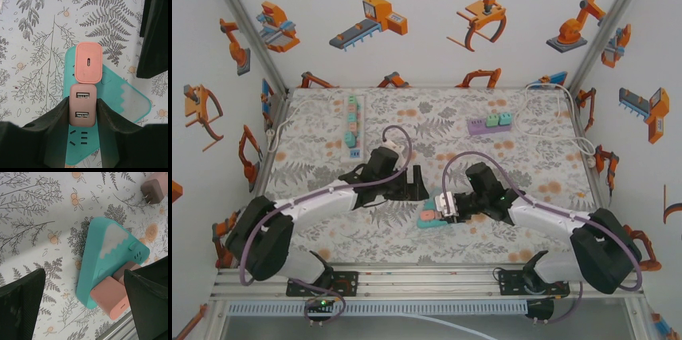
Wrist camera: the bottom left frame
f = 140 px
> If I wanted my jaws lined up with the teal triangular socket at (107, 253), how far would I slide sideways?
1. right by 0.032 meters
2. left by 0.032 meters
1.
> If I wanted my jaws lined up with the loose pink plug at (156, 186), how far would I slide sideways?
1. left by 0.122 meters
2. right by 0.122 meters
2.
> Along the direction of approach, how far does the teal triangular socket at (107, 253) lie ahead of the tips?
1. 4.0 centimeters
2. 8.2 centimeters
1.
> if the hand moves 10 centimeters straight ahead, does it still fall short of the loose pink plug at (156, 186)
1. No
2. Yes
2.
